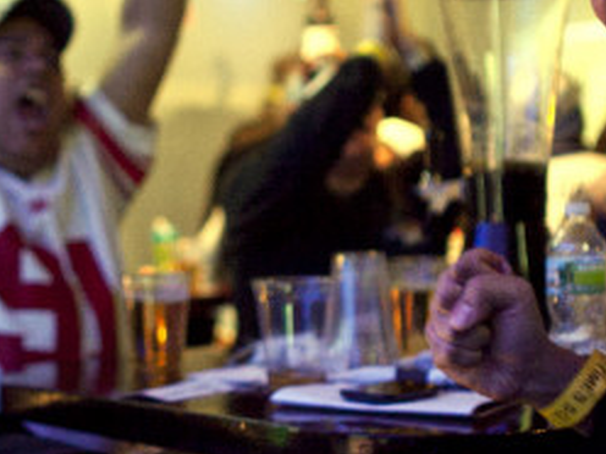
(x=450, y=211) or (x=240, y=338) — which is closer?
(x=450, y=211)

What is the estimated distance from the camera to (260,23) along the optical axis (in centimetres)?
599

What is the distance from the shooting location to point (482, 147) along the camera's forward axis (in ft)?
4.98

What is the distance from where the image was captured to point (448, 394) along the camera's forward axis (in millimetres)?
1340

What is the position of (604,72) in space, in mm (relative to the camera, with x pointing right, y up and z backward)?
(806, 414, -2903)

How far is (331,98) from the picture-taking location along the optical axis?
2.57m

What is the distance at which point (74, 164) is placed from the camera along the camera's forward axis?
7.76ft

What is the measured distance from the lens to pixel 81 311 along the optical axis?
2.24m

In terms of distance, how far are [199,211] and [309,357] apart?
4222 millimetres

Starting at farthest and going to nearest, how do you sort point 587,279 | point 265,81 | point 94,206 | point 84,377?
point 265,81 > point 94,206 > point 84,377 > point 587,279

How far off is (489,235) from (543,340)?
15.2 inches

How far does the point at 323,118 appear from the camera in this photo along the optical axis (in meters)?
2.57

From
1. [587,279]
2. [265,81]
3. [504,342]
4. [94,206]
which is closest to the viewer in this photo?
[504,342]

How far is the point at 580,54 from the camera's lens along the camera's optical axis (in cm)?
257

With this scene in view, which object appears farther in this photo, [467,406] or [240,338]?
[240,338]

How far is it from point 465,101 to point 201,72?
438cm

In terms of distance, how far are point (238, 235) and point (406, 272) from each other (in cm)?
98

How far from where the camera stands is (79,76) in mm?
5427

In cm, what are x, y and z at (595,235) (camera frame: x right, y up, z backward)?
(40, -1, -150)

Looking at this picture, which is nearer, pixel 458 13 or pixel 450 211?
pixel 458 13

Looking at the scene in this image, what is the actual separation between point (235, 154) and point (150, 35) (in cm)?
131

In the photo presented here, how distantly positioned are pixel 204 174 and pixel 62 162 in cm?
350

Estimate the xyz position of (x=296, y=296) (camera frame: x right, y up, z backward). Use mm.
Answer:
(-7, -101, -1658)
